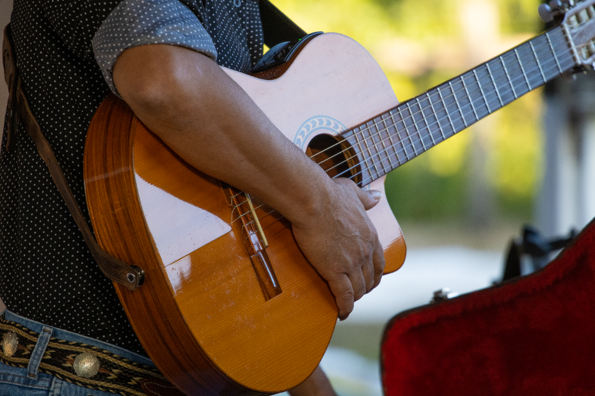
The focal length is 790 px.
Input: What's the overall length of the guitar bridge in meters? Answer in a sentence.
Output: It comes to about 0.19 m.
